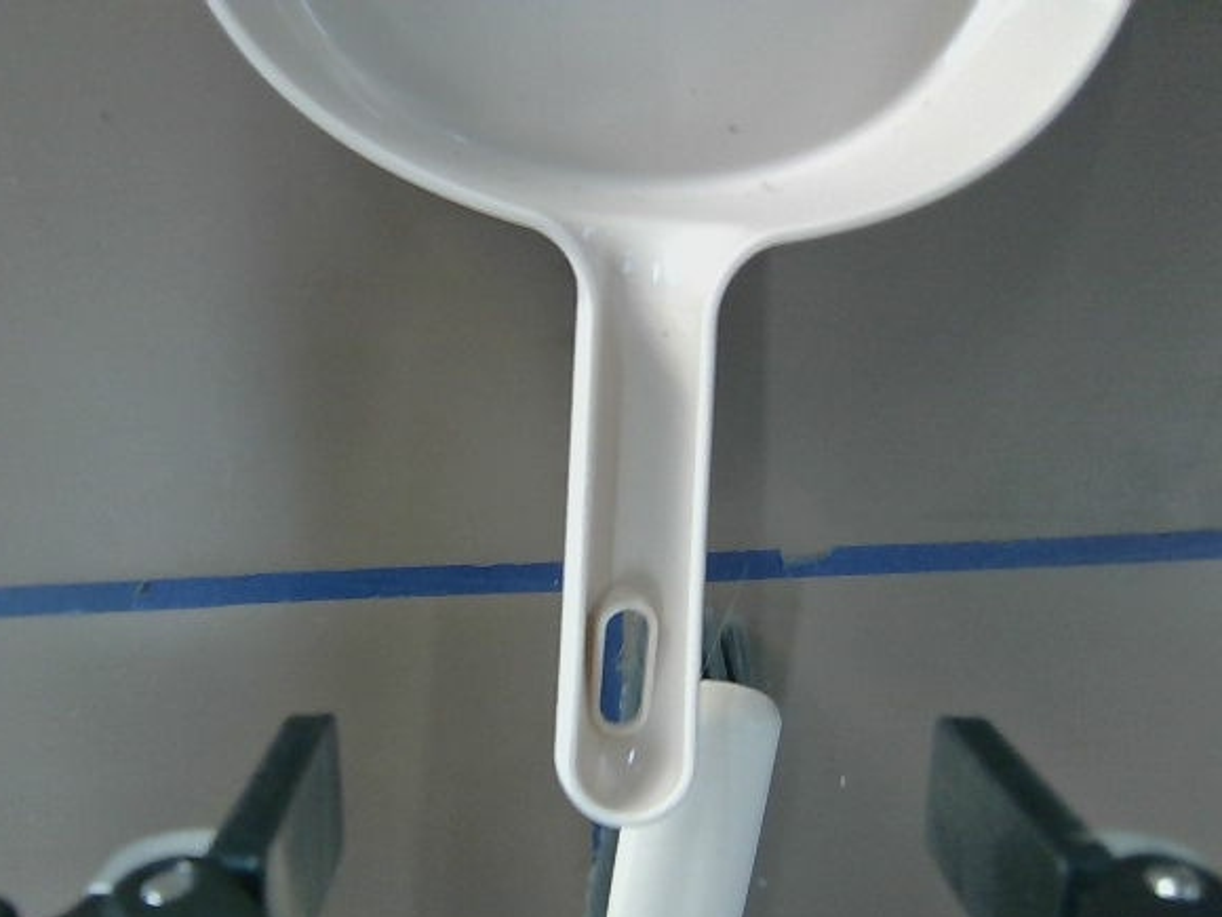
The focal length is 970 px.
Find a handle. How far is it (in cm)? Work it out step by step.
Position in the image: (654, 283)
Edges: (641, 821), (651, 231)
Apparent span = √((651 − 641)² + (821 − 231)²) = 590 px
Real span ≈ 12.2 cm
Depth = focal length × real span ÷ apparent span = 970 × 12.2 ÷ 590 = 20.1 cm
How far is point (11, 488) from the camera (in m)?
0.265
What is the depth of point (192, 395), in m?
0.265
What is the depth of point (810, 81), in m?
0.257
